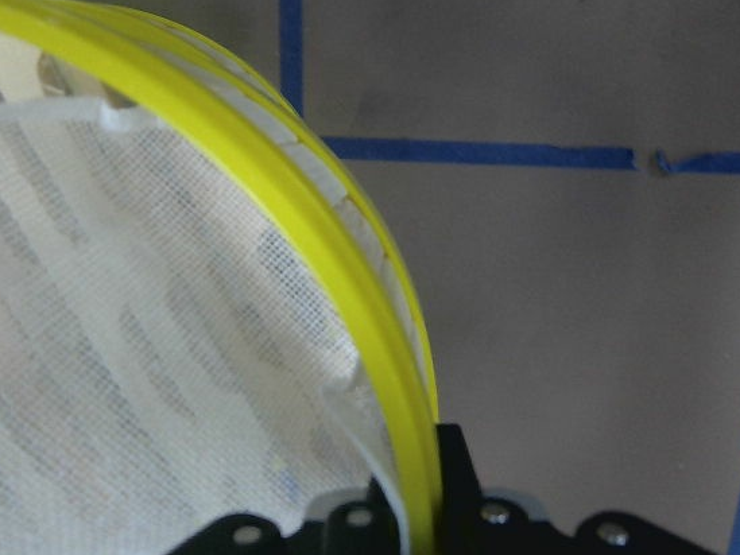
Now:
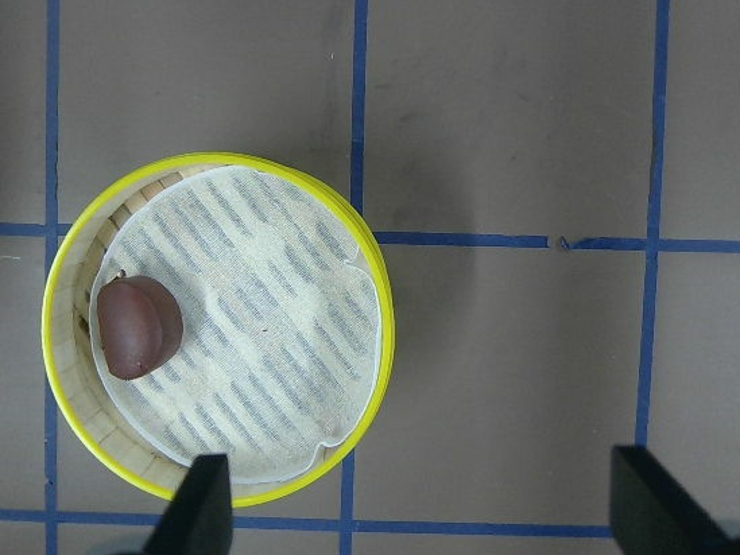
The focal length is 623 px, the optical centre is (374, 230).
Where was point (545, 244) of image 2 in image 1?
[628, 163]
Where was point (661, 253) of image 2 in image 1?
out of view
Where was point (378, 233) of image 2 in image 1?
[332, 141]
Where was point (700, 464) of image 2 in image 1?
out of view
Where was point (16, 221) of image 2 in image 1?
out of view
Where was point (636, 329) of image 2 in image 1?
out of view
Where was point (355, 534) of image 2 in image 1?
out of view
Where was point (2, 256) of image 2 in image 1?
out of view
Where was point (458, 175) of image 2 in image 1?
[479, 34]
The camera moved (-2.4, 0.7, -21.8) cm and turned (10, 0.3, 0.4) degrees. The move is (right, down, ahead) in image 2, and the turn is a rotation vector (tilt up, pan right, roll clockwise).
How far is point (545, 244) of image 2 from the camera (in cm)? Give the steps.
Same point in image 1: (628, 163)
Lens distortion: small
Corrected for the turn = (628, 163) rotated by (-10, -0.3, -0.4) degrees = (623, 270)
Parallax in x = 623 - 545 = 78 px
Pixels from centre = 623 - 374 = 249 px
Depth = (focal length · move right - pixels from centre · move ahead) / parallax = (623 · (-2.4) - 249 · (-21.8)) / 78 = (-1495.2 - (-5428.2)) / 78 = 3933 / 78 = 50.4 cm
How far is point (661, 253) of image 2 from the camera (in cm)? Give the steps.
Same point in image 1: out of view, so can't triangulate
Depth ≈ 50.2 cm
